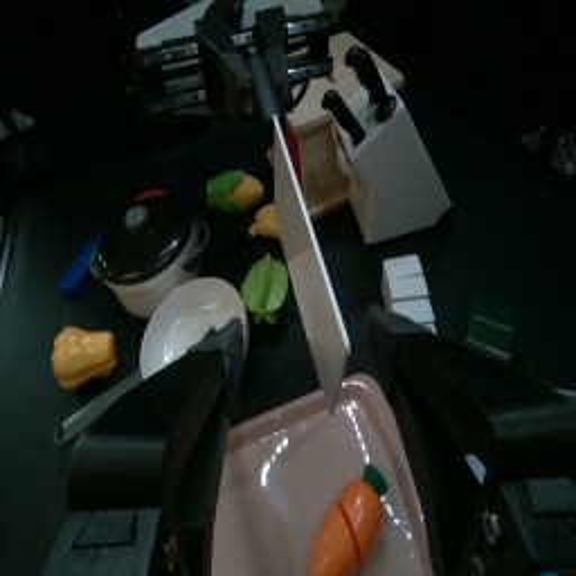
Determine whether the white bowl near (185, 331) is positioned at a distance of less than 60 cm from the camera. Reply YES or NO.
YES
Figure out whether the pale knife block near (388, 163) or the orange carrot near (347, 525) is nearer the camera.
orange carrot
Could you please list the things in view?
In view are a knife, a knife block, a lidded pot, a pale bowl-like utensil with a handle, a pink tray, a toy carrot, other toy produce, white blocks and some dark gripper parts.
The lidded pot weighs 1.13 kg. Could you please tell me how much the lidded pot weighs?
The lidded pot weighs 1.13 kg.
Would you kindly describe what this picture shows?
It shows a dark tabletop with toy kitchen items, where a gripper at the far side holds a knife pointing down towards a pink tray, with another gripper's dark jaws in the foreground.
